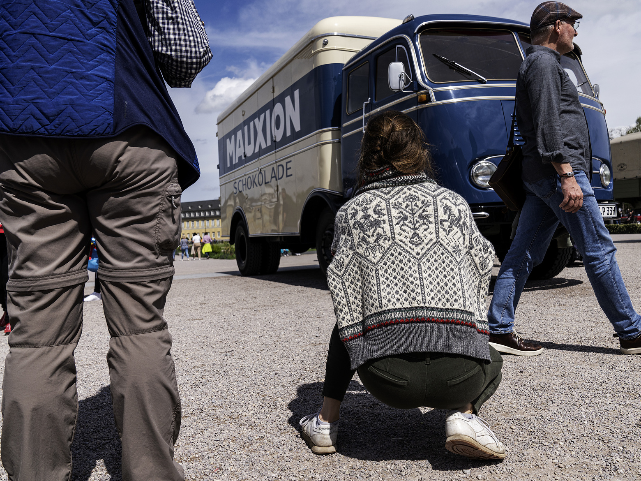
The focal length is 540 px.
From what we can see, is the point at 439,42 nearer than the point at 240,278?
Yes

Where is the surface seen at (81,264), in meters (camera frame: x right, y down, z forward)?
(-0.72, 0.07, 1.67)

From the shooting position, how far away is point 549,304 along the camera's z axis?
4.90 metres

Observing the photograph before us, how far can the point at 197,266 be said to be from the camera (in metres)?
18.5

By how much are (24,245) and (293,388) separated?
5.49ft

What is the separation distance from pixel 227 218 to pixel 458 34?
6598 mm

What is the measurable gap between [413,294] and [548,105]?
1.90 metres

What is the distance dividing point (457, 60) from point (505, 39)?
2.12 feet

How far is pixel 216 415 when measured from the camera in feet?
8.38

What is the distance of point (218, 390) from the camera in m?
2.94

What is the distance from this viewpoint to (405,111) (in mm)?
5333

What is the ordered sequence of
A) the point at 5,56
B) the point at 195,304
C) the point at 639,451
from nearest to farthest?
the point at 5,56 < the point at 639,451 < the point at 195,304

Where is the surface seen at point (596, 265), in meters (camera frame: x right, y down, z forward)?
(1.60, 0.14, 3.09)

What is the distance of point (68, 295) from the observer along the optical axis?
1.63m

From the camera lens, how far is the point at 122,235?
160 centimetres

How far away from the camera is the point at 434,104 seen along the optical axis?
5.09 m

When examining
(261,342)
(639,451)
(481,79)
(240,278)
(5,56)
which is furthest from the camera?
(240,278)

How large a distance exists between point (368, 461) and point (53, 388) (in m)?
1.09

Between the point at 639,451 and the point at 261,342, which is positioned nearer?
the point at 639,451

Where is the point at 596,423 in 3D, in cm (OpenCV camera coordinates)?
(110, 73, 214)

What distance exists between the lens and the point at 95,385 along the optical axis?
316cm

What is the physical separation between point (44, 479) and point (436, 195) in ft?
4.77

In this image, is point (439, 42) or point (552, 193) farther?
point (439, 42)
